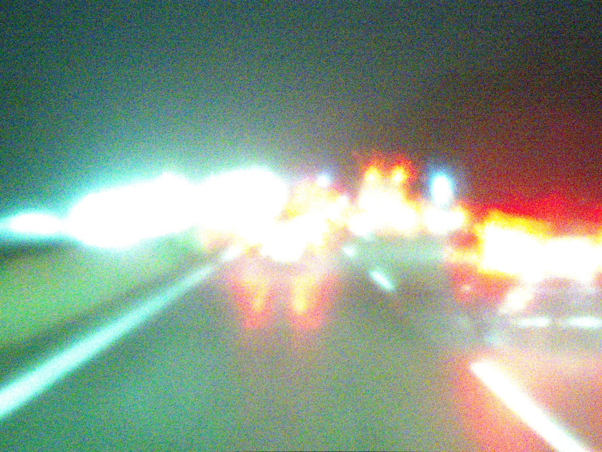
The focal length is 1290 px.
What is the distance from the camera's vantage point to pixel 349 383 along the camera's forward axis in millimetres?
11483

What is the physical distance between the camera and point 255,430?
29.0 feet

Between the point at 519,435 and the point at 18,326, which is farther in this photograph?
the point at 18,326

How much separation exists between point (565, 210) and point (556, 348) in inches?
55.3

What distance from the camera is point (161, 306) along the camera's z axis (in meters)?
20.0

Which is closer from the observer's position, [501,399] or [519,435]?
[519,435]

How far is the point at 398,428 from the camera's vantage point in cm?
893

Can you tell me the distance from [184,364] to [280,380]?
4.48 feet

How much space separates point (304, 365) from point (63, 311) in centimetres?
518

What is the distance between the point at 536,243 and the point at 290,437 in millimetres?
5226

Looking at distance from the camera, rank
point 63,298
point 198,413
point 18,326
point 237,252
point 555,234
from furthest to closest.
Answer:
point 237,252
point 63,298
point 18,326
point 555,234
point 198,413

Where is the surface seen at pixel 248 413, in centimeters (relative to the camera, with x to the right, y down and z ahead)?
(-40, 141, 978)

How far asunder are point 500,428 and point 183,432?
2.19m

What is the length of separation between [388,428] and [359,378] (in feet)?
9.07

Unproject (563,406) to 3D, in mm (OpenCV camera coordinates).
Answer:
(2028, 1382, 9935)

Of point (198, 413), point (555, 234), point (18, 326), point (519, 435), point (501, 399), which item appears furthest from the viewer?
point (18, 326)

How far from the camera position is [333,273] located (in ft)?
94.0

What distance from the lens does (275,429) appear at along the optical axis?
29.2 ft

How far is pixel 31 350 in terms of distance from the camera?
13804 millimetres

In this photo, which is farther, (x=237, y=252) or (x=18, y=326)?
(x=237, y=252)

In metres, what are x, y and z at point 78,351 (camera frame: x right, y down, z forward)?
(-2.29, 1.28, 13.31)

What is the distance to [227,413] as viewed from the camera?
31.9ft

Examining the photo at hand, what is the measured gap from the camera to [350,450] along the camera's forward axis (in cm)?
824
